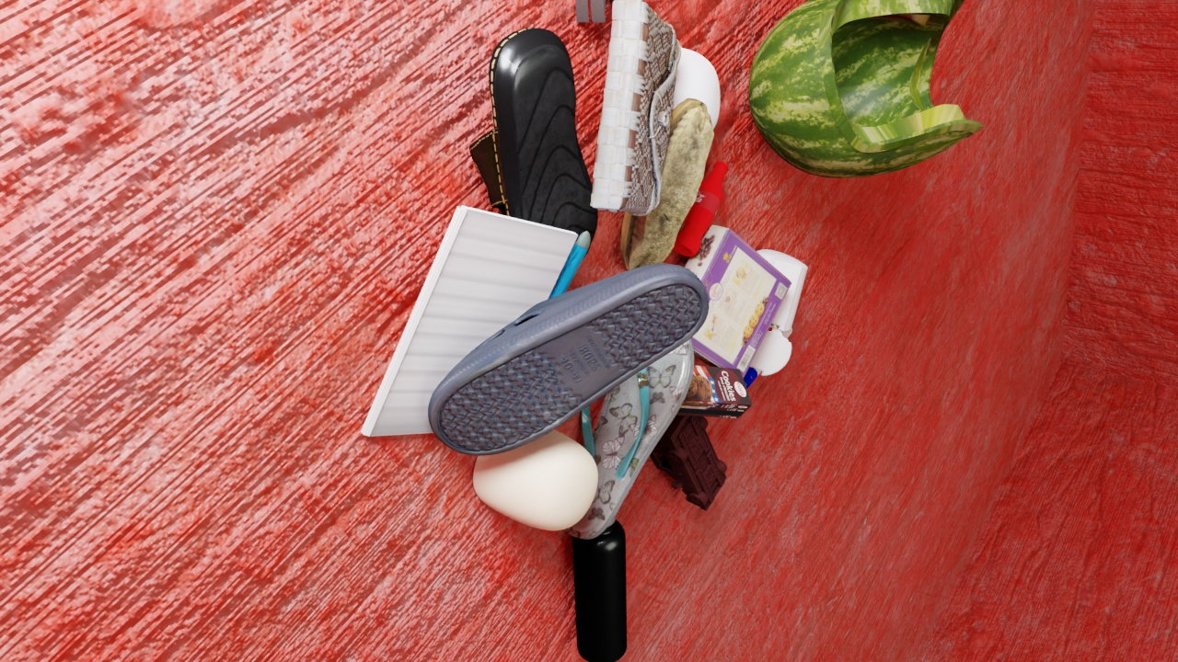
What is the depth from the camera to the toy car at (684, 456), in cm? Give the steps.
Edge pixels: (666, 430), (722, 486)
True size across the line of sight: about 10.0 cm
Size in the image = sqrt((722 - 666)^2 + (486 - 430)^2) = 79 px
Focal length: about 840 px
Distance = focal length * true size / size in the image = 840 * 10.0 / 79 = 106.3 cm
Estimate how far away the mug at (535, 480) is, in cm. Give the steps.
Edge pixels: (472, 479), (598, 479)
True size across the line of sight: about 12.4 cm
Size in the image = 598 - 472 = 126 px
Distance = focal length * true size / size in the image = 840 * 12.4 / 126 = 82.7 cm
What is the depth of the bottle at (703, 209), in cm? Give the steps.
Edge pixels: (725, 163), (682, 255)
True size across the line of sight: about 11.9 cm
Size in the image = sqrt((725 - 682)^2 + (255 - 163)^2) = 102 px
Distance = focal length * true size / size in the image = 840 * 11.9 / 102 = 98.0 cm
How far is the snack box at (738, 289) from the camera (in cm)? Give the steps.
Edge pixels: (753, 249), (696, 352)
True size across the line of sight: about 14.4 cm
Size in the image = sqrt((753 - 696)^2 + (352 - 249)^2) = 118 px
Distance = focal length * true size / size in the image = 840 * 14.4 / 118 = 102.5 cm
